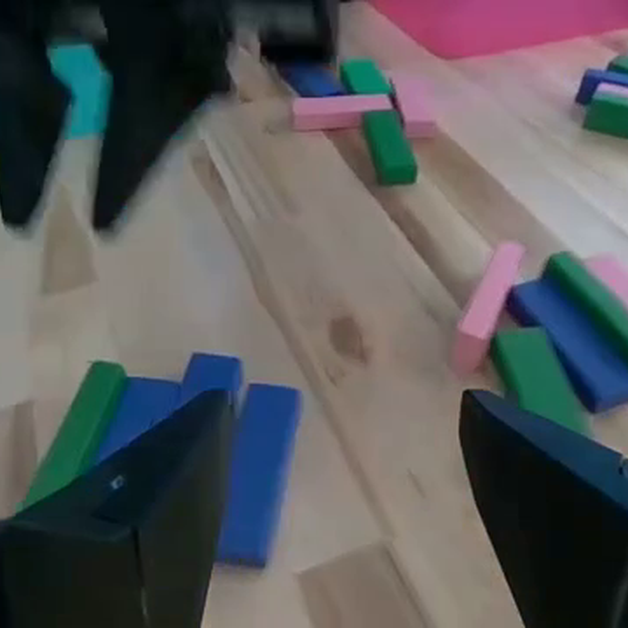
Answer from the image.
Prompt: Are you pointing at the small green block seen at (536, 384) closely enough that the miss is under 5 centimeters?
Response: no

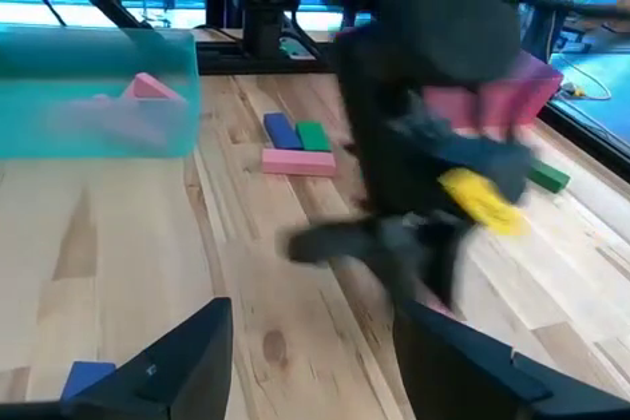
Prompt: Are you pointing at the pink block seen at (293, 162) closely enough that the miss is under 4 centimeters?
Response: yes

